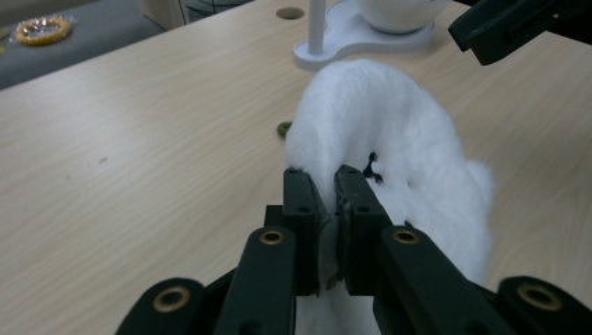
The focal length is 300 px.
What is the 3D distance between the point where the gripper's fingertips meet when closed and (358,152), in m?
0.027

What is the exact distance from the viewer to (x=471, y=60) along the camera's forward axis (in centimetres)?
41.6

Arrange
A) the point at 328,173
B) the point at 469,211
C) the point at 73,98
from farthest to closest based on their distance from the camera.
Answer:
the point at 73,98 > the point at 469,211 > the point at 328,173

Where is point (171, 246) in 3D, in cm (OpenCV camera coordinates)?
(-9.9, 6.2, 23.9)

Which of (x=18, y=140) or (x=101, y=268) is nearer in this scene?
(x=101, y=268)

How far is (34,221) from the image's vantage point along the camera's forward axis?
0.828 ft

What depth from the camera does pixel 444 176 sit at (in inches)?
5.82

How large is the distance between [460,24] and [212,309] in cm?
23.9

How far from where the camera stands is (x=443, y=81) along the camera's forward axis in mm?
384

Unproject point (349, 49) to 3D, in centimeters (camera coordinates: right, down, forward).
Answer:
(7.4, -16.3, 41.6)

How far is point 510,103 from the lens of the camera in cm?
35.7

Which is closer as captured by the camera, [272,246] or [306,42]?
[272,246]

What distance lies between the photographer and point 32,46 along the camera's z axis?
159.7 centimetres

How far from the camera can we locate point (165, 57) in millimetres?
418

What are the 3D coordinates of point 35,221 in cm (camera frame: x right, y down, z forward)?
(-21.9, 4.5, 25.2)

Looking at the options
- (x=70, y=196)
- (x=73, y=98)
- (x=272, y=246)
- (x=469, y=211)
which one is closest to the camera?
(x=272, y=246)

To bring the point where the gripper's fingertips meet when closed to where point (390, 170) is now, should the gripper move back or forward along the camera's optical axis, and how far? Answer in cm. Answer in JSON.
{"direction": "forward", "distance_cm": 2.6}

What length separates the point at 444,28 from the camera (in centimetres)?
47.5

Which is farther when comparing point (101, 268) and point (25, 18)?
point (25, 18)

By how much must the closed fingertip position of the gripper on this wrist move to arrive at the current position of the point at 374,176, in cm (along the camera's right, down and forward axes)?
(2.7, -0.3, 2.6)

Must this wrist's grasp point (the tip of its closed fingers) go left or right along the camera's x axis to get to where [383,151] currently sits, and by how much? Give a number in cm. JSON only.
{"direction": "right", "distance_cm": 3.2}

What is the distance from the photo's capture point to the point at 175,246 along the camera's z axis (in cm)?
23.9

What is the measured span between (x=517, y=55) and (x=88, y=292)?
568 millimetres

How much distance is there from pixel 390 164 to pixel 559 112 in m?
0.337

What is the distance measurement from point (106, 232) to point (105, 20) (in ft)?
6.838

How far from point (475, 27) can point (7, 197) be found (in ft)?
1.316

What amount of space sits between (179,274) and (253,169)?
11.2cm
